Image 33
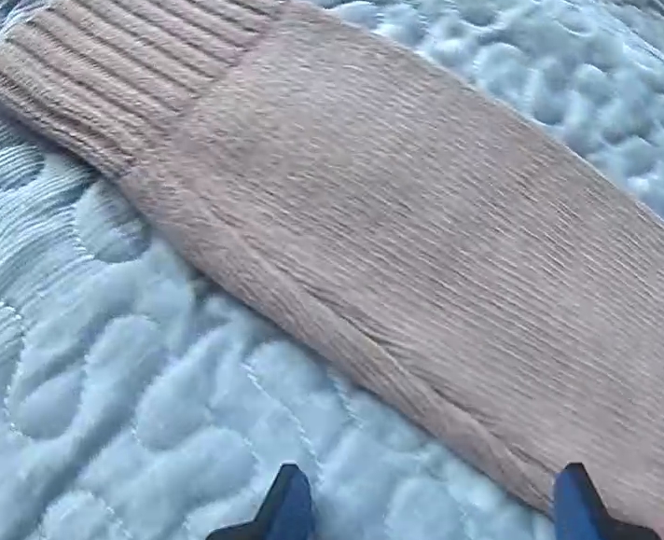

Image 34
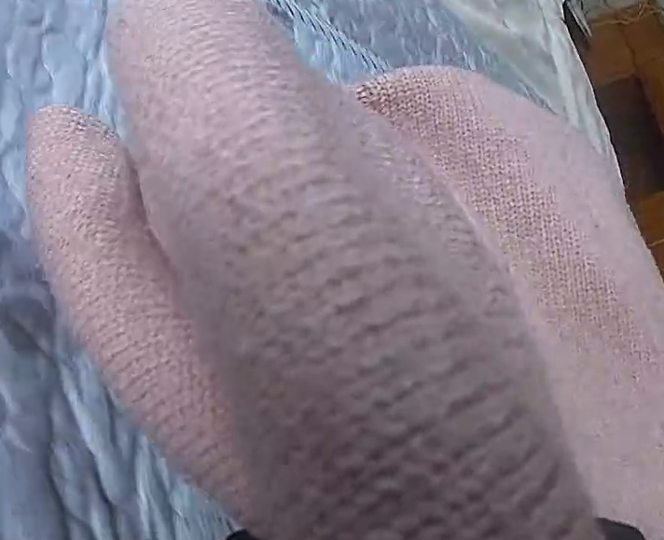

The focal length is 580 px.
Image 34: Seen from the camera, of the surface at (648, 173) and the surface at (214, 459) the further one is the surface at (648, 173).
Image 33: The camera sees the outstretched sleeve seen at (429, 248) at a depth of 16.7cm.
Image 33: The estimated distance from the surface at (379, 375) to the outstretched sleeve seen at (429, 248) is 4.3cm.
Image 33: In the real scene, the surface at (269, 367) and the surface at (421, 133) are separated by 9.3cm, point to point.
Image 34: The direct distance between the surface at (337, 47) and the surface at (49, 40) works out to 21.4cm.
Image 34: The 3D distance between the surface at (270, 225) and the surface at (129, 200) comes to 4.3cm.
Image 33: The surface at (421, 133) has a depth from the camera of 18.4cm.
